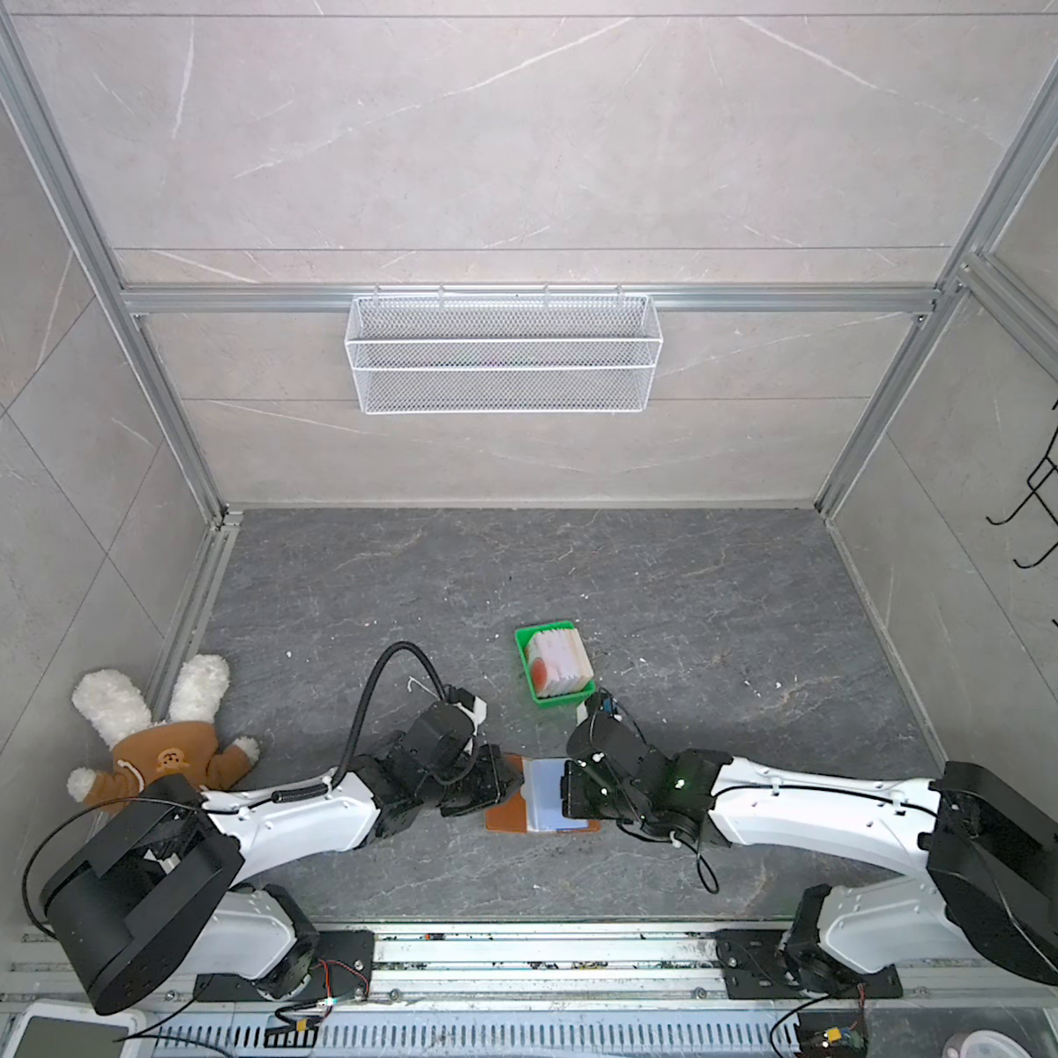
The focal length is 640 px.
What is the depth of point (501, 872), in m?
0.821
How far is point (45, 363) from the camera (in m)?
0.806
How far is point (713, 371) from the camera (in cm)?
104.9
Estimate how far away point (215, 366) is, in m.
1.039
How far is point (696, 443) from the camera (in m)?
1.164
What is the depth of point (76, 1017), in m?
0.677
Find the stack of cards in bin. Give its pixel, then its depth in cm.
(558, 661), 96.2 cm
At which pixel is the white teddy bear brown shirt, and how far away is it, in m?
(142, 748), 0.847 m
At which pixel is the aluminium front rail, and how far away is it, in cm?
(473, 967), 76.1 cm
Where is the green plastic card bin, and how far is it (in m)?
(524, 635), 1.001 m
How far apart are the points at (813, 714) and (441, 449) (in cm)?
74.8
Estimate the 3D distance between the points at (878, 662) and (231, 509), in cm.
118.9
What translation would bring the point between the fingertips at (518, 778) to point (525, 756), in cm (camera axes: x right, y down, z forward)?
1.1, -1.2, 5.7
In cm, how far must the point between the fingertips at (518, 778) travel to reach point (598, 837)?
12.8
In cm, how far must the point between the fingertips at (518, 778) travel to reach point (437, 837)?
13.1
